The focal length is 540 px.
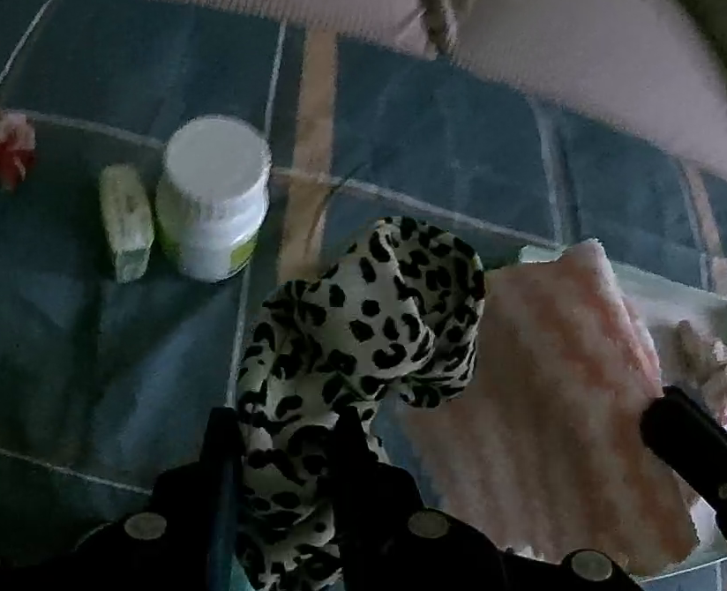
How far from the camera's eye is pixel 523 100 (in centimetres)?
45.0

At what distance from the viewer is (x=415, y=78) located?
41.1 cm

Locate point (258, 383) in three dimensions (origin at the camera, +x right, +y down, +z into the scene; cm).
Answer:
(-2.1, 1.8, 10.9)

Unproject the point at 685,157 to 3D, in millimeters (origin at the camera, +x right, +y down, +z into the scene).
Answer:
(378, -152, 530)

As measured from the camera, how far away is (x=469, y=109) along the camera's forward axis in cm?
41.8

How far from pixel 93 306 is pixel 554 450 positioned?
0.246 m

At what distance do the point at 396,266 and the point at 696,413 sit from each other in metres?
0.120

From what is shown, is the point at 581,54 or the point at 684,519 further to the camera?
the point at 581,54

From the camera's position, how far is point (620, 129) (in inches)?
19.79

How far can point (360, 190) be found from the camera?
35.3 cm

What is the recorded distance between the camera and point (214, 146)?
0.769 ft

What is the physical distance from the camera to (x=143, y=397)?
27.2 centimetres

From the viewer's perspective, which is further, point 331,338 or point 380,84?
point 380,84

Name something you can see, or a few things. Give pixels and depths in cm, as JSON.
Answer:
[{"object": "white-capped bottle", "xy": [214, 198], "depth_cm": 22.7}, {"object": "small pale green packet", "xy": [126, 220], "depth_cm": 24.4}, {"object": "leopard-print scrunchie", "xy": [360, 350], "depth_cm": 10.8}]

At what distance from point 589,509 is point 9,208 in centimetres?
33.0

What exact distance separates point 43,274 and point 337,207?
0.610 ft

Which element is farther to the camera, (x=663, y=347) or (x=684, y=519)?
(x=663, y=347)

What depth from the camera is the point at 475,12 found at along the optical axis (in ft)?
1.645
